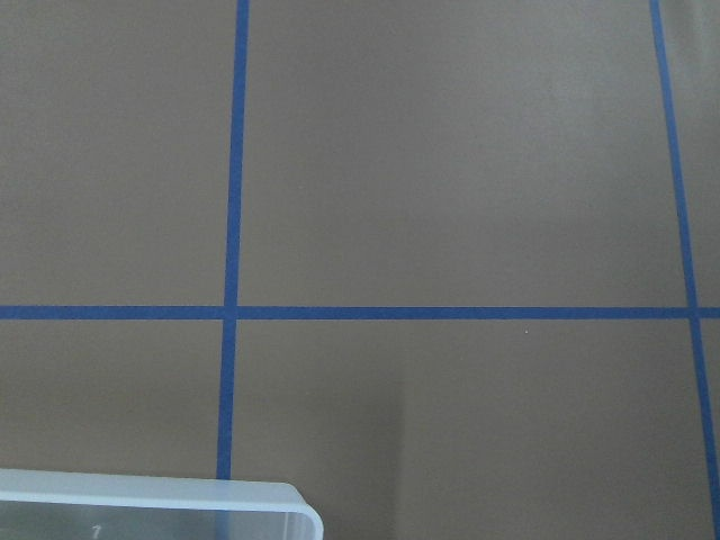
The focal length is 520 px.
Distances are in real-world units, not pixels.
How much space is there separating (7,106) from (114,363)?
0.740ft

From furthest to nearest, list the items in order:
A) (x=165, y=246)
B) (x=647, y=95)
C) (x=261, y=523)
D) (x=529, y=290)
(x=647, y=95), (x=529, y=290), (x=165, y=246), (x=261, y=523)

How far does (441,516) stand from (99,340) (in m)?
0.295

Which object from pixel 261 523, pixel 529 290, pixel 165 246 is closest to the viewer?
pixel 261 523

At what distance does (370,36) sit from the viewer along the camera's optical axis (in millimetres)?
466

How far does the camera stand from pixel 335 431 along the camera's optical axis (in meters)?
0.406

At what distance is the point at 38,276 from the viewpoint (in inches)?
15.70

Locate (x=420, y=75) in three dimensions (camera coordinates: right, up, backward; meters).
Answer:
(0.053, 0.175, -0.465)

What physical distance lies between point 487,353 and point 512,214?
4.82 inches

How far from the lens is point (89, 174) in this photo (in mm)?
416

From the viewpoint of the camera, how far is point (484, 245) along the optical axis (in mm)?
445

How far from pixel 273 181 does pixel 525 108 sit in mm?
236

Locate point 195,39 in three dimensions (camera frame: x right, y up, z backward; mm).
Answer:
(-141, 199, -445)

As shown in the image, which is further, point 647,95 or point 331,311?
point 647,95

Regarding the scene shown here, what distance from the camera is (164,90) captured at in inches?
17.11

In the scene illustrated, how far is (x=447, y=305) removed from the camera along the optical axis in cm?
43.3

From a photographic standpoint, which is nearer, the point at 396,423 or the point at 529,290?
the point at 396,423

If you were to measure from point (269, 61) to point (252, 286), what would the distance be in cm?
19.6

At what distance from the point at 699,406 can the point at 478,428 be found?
0.643 ft

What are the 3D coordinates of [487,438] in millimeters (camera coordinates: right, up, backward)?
(102, -132, -419)

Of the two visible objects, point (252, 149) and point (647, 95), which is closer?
point (252, 149)

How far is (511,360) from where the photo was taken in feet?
1.416

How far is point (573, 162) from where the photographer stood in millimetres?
468
